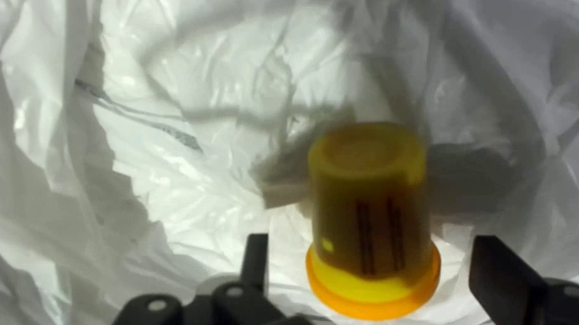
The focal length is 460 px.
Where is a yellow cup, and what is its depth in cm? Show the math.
Position in the image: (373, 254)
Edge pixels: (354, 124), (380, 319)
Span in pixels = √((380 − 354)² + (319 − 124)²) = 197 px
Actual span ≈ 6.9 cm
Depth = focal length × actual span / span in pixels = 460 × 6.9 / 197 = 16.1 cm
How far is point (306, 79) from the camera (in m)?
0.148
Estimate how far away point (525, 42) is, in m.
0.129
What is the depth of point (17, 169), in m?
0.156
